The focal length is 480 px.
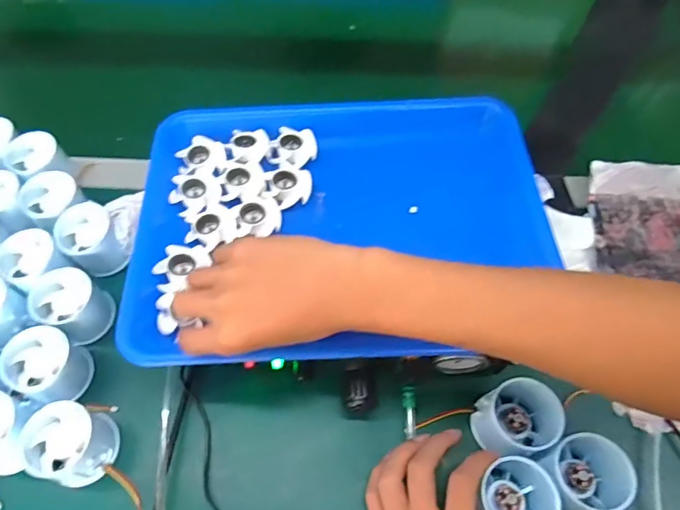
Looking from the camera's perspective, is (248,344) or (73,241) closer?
(248,344)

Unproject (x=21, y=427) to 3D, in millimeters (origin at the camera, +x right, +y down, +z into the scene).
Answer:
(-236, 128, 343)

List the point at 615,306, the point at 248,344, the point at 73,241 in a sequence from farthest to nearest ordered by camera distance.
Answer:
the point at 73,241 > the point at 248,344 > the point at 615,306

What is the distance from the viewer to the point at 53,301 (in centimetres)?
40.5

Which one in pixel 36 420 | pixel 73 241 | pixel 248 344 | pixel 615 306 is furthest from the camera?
pixel 73 241

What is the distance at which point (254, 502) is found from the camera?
0.364 metres

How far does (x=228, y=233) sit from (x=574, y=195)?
35.8cm

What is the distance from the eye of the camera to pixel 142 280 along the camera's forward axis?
0.369 m

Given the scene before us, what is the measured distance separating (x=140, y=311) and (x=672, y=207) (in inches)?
20.63

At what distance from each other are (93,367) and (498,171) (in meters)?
0.394

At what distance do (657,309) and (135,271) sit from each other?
340 mm

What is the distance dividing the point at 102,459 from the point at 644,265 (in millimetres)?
508

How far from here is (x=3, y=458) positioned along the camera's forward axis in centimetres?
34.7

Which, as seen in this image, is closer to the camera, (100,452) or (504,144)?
(100,452)

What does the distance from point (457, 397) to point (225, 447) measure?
0.646 ft

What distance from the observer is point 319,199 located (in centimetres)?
43.3

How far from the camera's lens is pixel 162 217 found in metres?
0.407

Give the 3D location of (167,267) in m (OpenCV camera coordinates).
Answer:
(-0.136, 0.010, 0.371)

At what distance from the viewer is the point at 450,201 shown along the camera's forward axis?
425mm

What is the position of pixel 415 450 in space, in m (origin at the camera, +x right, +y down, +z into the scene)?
(0.054, 0.142, 0.350)

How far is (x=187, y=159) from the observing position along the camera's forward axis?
17.28 inches

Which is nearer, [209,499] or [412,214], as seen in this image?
[209,499]

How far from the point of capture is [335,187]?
44.1 cm
